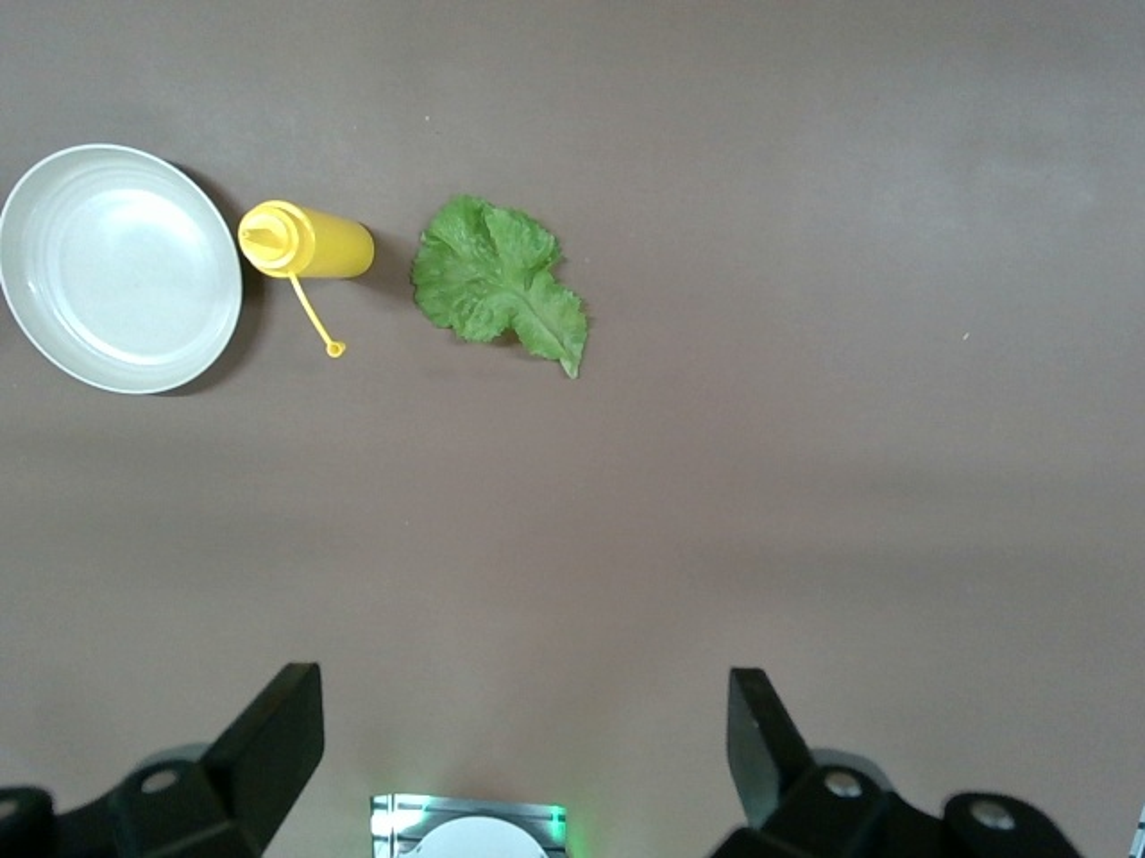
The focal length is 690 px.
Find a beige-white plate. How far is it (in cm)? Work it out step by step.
Position in the image: (118, 269)
Edges: (121, 147), (121, 392)
Size in pixels = 392 - 147 = 245 px
Actual size ≈ 19.8 cm
Depth = focal length · actual size / size in pixels = 690 · 19.8 / 245 = 55.8 cm
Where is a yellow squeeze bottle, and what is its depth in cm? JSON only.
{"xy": [308, 240], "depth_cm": 44.1}
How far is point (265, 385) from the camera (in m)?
0.604
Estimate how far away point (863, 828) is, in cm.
9.5
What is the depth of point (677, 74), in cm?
54.2
